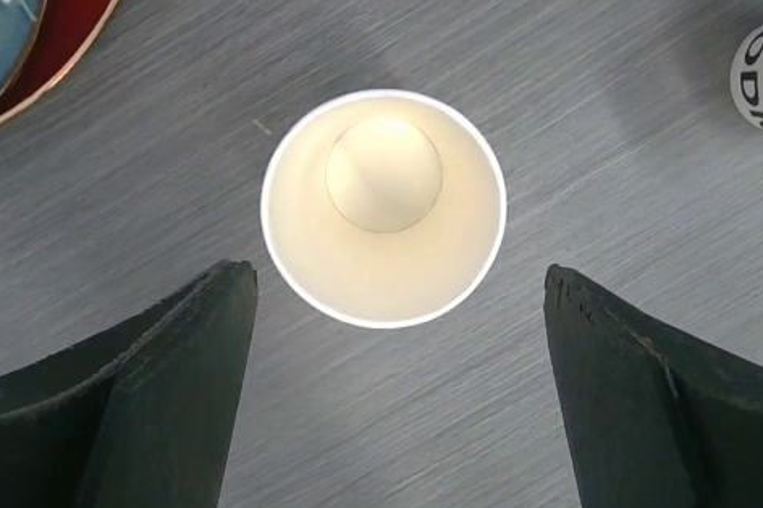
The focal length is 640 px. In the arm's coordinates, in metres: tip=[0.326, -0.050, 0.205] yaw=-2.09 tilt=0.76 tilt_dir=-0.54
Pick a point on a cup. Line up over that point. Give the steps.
Cup: pixel (383, 201)
Going straight down, the gripper lands at: (393, 188)
Gap right in the picture ≈ -0.004 m
Gap up in the picture ≈ -0.007 m
Picture right, in the arm's axes = (cos(yaw), sin(yaw)) = (cos(-2.09), sin(-2.09)) = (-0.496, -0.868)
Picture up, in the arm's axes = (-sin(yaw), cos(yaw)) = (0.868, -0.496)
Move = gap right · picture right + gap up · picture up = -0.004 · (-0.496, -0.868) + (-0.007) · (0.868, -0.496) = (-0.004, 0.007) m
Goal = tip + move = (0.326, -0.050) + (-0.004, 0.007) = (0.322, -0.043) m
Length of the move = √((-0.004)² + 0.007²) = 0.008 m
Already lined up (within 0.02 m)? 0.008 < 0.02, so yes
